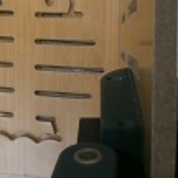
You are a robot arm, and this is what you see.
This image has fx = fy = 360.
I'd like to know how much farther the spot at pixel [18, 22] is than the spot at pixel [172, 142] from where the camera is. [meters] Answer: 0.141 m.
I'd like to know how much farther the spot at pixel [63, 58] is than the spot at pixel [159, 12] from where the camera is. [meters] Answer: 0.140 m.
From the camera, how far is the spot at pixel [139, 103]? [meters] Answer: 0.088 m.
